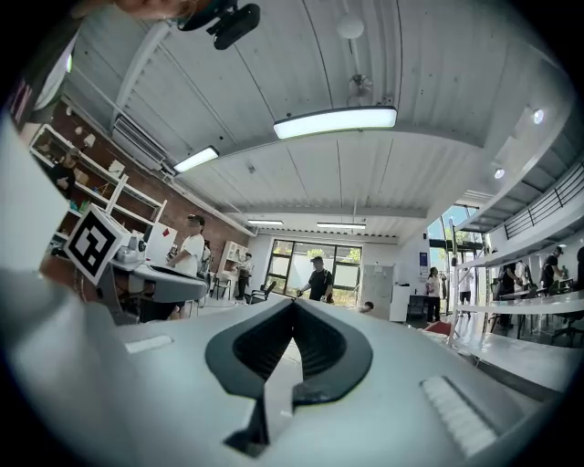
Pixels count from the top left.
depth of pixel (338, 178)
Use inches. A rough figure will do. Approx. 87 inches
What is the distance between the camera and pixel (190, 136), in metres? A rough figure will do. Approx. 1.67 metres
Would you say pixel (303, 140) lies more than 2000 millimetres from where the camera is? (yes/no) No
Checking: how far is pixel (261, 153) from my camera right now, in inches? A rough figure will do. Approx. 78 inches
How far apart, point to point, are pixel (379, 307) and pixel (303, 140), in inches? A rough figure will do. Approx. 169 inches
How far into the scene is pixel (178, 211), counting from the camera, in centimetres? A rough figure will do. Approx. 299 centimetres
